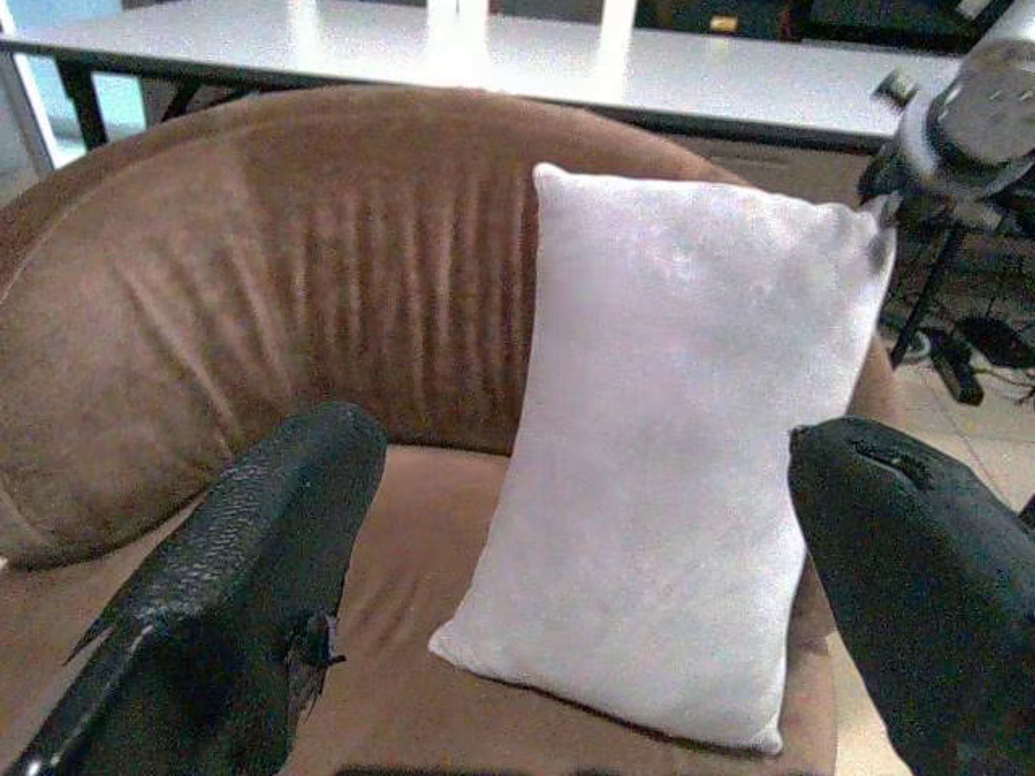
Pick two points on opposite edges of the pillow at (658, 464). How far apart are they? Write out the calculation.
Actual span ≈ 42.1 cm
Endpoints: (604, 712), (721, 185)
Span in the image = √((721 - 604)² + (712 - 185)²) = 540 px
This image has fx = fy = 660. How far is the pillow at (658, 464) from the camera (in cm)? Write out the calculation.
Distance = focal length × actual span / span in the image = 660 × 42.1 / 540 = 51.5 cm
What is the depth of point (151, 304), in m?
0.622
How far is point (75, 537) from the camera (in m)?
0.607
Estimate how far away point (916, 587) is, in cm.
7.3
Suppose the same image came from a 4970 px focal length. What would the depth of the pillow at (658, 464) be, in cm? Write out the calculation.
Distance = focal length × actual span / span in the image = 4970 × 42.1 / 540 = 387.5 cm
